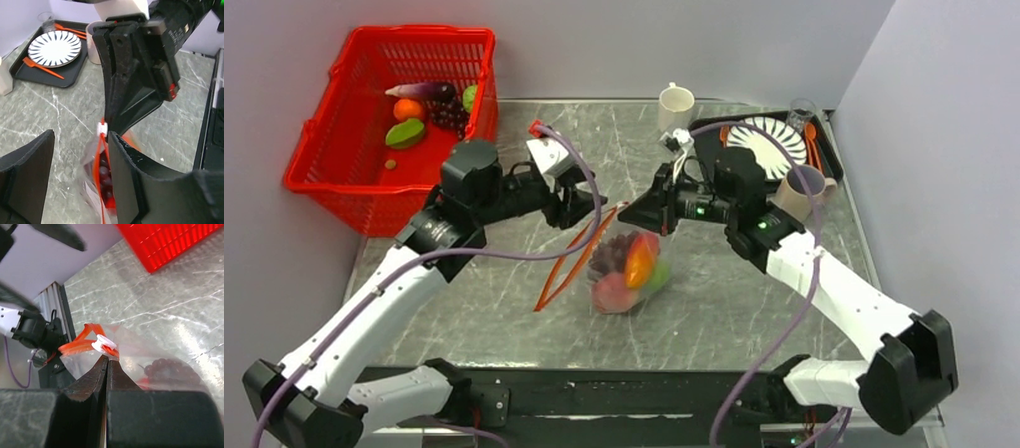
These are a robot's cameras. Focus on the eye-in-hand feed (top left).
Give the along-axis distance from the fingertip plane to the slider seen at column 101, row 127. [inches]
Around 1.3 inches forward.
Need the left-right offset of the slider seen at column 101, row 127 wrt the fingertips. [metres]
Best guess: 0.019 metres to the right.
